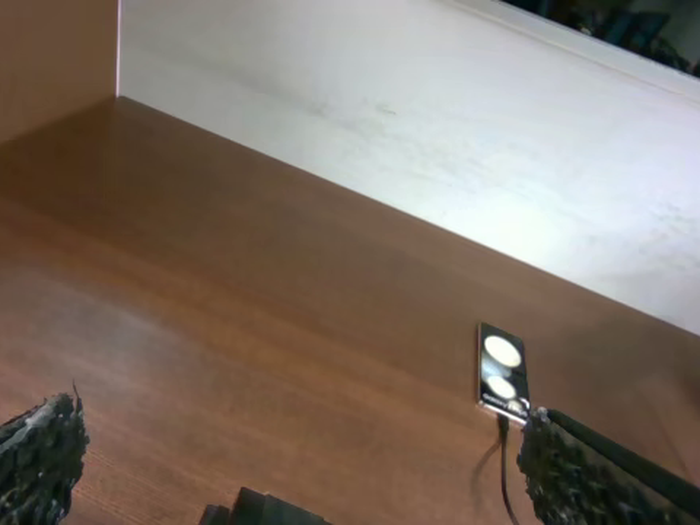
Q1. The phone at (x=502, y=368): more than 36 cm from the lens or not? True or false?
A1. True

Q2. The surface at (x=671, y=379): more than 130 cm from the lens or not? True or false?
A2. False

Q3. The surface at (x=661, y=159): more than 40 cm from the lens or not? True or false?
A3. True

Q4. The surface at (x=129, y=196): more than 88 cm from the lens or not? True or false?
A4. False

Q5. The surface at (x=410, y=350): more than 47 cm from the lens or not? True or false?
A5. True

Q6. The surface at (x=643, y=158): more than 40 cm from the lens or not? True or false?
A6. True

